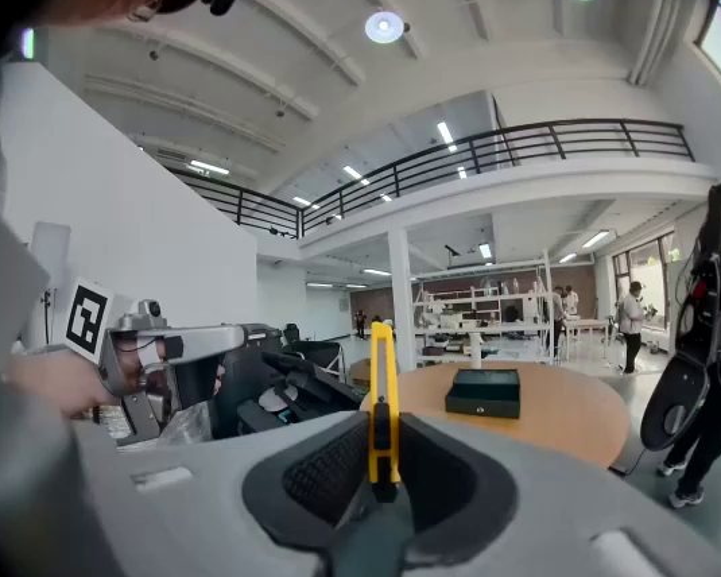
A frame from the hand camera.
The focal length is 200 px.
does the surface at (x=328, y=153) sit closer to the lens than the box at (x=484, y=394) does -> nope
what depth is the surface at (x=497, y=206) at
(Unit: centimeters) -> approximately 221 cm
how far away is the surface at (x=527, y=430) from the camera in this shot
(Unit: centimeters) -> approximately 35 cm
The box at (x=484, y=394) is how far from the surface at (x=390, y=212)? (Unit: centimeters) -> approximately 288 cm
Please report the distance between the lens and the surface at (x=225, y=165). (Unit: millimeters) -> approximately 4950 mm
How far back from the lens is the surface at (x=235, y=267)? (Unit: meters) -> approximately 1.91 m
